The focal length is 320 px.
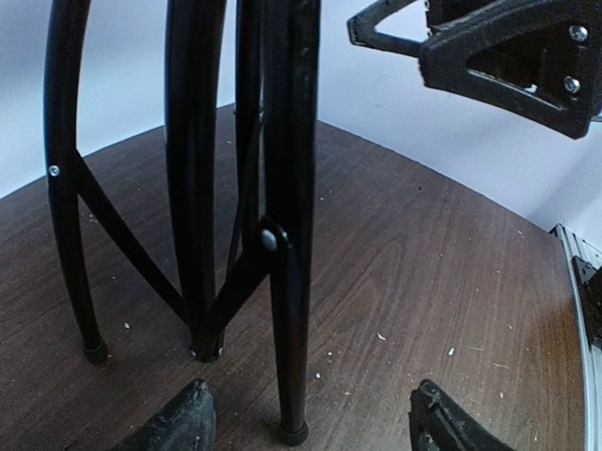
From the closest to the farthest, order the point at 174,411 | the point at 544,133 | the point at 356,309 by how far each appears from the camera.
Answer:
the point at 174,411
the point at 356,309
the point at 544,133

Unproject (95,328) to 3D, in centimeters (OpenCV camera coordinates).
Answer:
(-13.2, 5.8, 16.0)

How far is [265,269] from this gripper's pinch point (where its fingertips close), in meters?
0.045

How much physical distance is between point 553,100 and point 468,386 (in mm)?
230

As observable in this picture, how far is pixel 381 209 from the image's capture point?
40.3 cm

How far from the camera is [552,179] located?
0.477m

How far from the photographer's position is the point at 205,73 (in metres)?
0.089

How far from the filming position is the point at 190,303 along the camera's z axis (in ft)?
0.481

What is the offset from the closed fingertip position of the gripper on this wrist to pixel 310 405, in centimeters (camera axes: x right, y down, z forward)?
(0.0, 6.5, 10.5)

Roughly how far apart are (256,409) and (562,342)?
0.346 meters

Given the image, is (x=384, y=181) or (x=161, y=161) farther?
(x=384, y=181)

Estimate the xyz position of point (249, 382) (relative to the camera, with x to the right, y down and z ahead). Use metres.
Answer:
(-0.042, 0.104, 0.203)

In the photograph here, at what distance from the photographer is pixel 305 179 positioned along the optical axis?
79mm

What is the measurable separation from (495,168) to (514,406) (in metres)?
0.457

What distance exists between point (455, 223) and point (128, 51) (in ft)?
1.816

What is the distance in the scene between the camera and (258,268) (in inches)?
3.78

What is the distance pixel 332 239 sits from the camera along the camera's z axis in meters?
0.338

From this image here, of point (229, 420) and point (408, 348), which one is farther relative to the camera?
point (408, 348)

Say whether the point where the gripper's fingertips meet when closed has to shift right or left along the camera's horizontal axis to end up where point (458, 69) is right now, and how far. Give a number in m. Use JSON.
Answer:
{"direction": "right", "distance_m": 0.047}

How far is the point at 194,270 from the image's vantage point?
133 millimetres

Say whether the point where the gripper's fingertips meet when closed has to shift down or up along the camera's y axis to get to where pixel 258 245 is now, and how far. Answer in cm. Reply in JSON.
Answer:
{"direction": "up", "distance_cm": 5.0}

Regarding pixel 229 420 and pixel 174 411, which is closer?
pixel 174 411

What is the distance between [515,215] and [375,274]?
357 millimetres

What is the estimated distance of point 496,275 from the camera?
34.5cm

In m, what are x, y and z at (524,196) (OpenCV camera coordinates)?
(0.424, -0.075, 0.522)

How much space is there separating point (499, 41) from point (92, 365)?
28.7cm

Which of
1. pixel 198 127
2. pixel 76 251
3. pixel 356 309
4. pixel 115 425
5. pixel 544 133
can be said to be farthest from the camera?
pixel 544 133
